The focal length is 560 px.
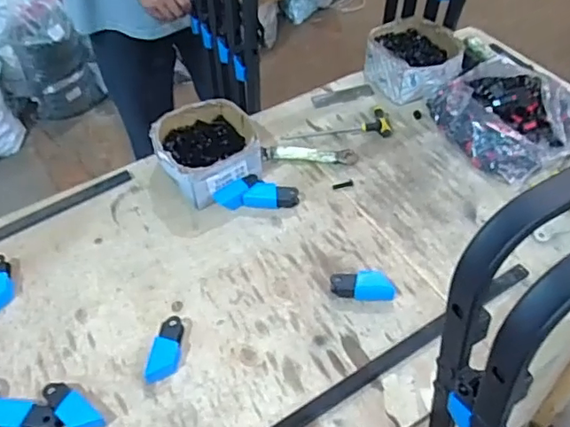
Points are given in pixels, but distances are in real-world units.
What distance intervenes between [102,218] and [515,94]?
2.648ft

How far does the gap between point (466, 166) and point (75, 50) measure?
6.579 ft

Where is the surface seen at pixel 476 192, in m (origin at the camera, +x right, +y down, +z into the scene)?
(0.329, -0.036, 0.964)

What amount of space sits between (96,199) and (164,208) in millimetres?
120

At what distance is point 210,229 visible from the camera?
91.5 cm

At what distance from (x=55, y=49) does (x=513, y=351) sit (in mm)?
2390

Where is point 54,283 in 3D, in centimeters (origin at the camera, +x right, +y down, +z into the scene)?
(-34.6, 10.5, 85.1)

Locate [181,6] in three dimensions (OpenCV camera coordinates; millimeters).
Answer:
(-211, -421, 1148)

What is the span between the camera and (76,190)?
98.0 centimetres

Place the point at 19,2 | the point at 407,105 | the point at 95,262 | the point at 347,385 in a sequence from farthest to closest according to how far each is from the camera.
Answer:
the point at 19,2, the point at 407,105, the point at 95,262, the point at 347,385

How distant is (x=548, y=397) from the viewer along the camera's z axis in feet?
4.109

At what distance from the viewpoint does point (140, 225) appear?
925 mm

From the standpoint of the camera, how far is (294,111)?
3.702 feet

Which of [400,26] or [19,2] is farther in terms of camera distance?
[19,2]

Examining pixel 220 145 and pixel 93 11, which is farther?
pixel 93 11

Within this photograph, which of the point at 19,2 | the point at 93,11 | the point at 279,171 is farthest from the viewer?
the point at 19,2

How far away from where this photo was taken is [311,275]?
84.1cm

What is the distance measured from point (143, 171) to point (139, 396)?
16.81 inches

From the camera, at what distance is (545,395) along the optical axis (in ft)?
4.072

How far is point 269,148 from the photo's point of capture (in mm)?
1028

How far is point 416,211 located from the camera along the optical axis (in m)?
0.936

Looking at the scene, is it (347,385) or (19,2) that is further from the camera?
(19,2)

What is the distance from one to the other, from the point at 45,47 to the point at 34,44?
0.046 metres
